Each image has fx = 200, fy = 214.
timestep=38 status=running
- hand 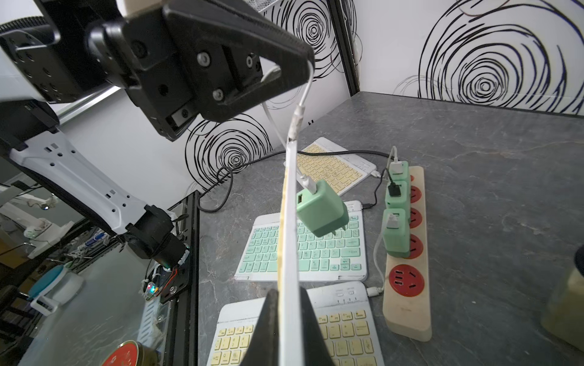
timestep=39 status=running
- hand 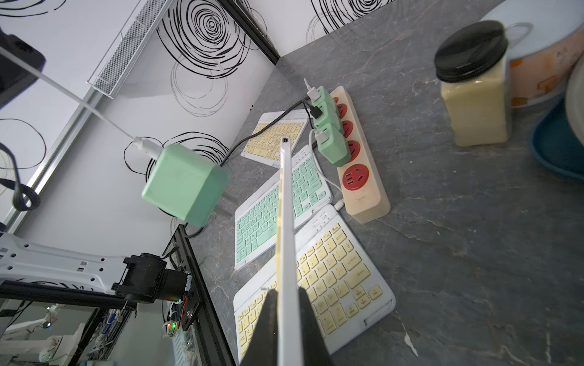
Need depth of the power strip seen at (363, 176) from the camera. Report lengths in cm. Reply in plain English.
Approximately 26.3 cm.

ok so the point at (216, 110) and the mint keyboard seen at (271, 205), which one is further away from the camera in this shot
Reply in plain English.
The point at (216, 110) is the more distant one.

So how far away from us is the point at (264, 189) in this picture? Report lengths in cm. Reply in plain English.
Approximately 46.3 cm.

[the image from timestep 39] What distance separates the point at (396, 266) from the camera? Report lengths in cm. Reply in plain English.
22.0 cm, roughly.

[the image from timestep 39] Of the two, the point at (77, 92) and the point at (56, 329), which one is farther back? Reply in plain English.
Farther: the point at (56, 329)

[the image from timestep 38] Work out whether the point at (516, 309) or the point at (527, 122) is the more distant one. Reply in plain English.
The point at (527, 122), it's more distant.

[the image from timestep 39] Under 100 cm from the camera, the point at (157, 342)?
Yes.

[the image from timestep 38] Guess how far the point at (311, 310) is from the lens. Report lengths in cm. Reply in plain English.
Depth: 7.8 cm.

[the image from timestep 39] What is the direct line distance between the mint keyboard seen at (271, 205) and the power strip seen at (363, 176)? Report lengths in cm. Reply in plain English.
roughly 20.9 cm

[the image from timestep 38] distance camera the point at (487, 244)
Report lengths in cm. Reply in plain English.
I'd say 26.0 cm.

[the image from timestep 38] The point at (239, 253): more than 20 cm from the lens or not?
Yes.

